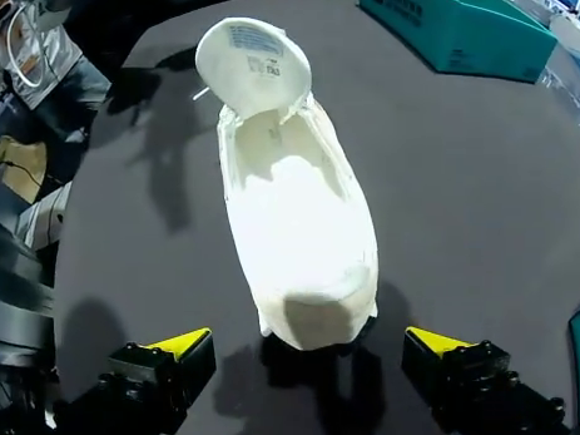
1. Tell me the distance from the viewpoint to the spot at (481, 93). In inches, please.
About 12 inches.
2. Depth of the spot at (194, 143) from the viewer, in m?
About 0.31 metres.
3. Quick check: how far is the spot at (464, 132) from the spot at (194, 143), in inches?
About 13 inches.
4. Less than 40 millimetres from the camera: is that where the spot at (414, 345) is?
Nope.
